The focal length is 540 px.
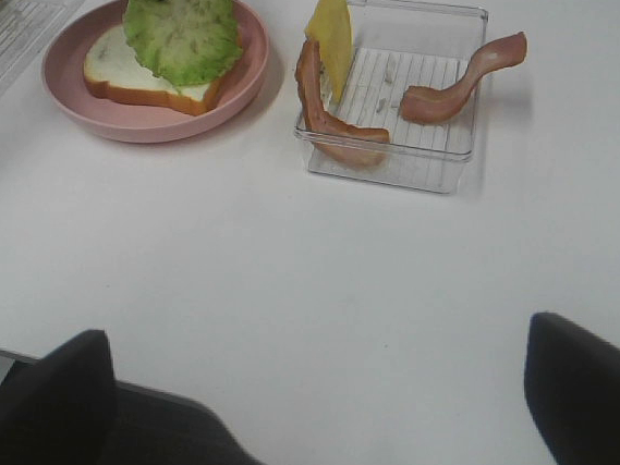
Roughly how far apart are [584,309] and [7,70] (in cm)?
53.8

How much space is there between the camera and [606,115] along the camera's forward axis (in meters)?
0.459

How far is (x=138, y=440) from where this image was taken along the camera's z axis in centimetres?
32.3

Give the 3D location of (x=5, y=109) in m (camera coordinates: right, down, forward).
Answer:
(-0.274, -0.111, 0.494)

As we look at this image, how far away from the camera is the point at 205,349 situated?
13.89 inches

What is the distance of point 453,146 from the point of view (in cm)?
44.6

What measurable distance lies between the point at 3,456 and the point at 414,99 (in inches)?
16.70

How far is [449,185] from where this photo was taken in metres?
0.413

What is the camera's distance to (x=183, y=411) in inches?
13.05

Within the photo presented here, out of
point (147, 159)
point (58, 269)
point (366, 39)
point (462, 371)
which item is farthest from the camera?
point (366, 39)

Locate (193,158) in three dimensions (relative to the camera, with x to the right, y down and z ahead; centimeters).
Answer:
(-9.7, -6.2, 45.1)

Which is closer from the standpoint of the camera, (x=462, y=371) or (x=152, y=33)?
(x=462, y=371)

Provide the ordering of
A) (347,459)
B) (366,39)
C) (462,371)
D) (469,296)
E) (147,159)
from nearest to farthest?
(347,459)
(462,371)
(469,296)
(147,159)
(366,39)

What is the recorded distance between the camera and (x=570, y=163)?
1.411 ft

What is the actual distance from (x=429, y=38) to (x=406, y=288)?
10.51 inches

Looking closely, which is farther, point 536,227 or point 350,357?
point 536,227

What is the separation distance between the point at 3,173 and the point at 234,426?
0.290 m

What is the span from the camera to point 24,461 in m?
0.086

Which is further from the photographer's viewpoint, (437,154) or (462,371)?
(437,154)

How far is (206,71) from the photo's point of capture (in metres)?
0.470

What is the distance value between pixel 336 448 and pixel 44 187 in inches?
11.95

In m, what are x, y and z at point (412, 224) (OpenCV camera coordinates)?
(0.076, -0.006, 0.403)

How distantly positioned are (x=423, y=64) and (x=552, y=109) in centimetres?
12.1
